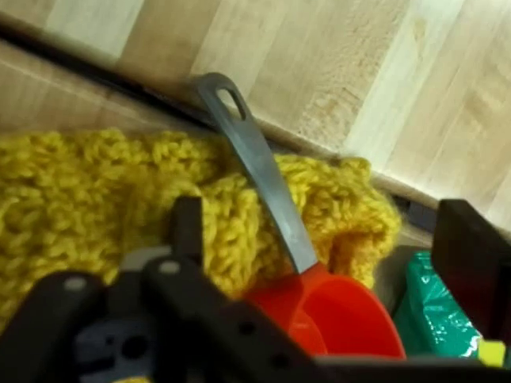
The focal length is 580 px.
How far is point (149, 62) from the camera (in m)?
0.200
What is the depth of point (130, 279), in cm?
12.6
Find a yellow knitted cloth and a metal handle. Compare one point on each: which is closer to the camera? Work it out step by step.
Yellow knitted cloth: pixel (70, 193), depth ≈ 15.9 cm
Metal handle: pixel (249, 145), depth ≈ 19.7 cm
Comparison: 15.9 < 19.7
Answer: yellow knitted cloth
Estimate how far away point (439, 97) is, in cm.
26.2
